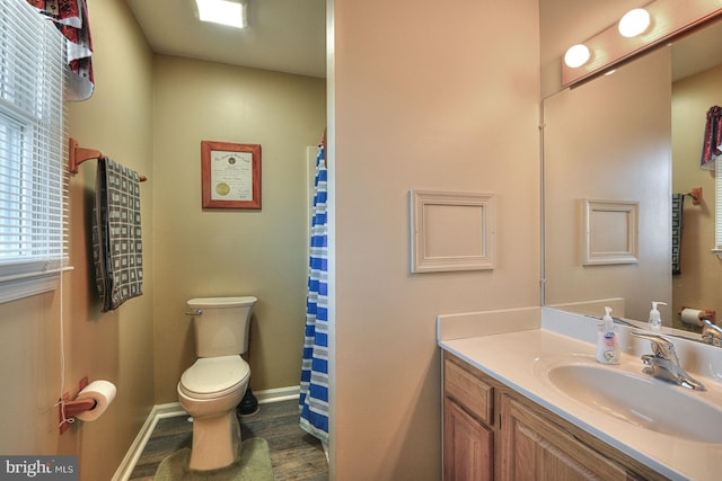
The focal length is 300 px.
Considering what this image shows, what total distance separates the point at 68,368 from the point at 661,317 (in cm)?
223

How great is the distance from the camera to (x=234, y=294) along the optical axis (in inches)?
91.2

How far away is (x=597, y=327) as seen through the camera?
1258mm

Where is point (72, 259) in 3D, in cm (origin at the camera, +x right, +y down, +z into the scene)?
(-114, 8, 120)

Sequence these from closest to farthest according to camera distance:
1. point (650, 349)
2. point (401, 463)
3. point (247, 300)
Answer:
point (650, 349) → point (401, 463) → point (247, 300)

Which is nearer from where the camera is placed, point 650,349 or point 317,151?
point 650,349

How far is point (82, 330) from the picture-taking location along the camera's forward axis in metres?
1.25

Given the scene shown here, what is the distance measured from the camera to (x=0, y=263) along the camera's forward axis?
0.81 m

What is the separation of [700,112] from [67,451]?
254 centimetres

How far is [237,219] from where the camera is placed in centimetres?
233

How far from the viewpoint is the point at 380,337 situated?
1.29m

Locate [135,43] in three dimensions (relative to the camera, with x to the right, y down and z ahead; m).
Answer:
(-1.37, -1.20, 1.85)

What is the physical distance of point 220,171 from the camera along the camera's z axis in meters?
2.29

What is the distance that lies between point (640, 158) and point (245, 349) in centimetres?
246

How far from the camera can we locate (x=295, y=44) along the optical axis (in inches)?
82.7

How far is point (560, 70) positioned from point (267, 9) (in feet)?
5.36

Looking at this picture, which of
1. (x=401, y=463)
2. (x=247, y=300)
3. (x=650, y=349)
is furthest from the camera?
(x=247, y=300)

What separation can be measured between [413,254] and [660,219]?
0.92 meters

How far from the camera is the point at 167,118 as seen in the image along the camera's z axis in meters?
2.20

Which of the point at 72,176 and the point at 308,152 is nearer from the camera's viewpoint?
the point at 72,176

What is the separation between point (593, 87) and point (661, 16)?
0.29 metres

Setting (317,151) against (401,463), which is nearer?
(401,463)

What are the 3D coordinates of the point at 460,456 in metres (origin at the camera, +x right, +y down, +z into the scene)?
(0.40, 0.87, 1.22)
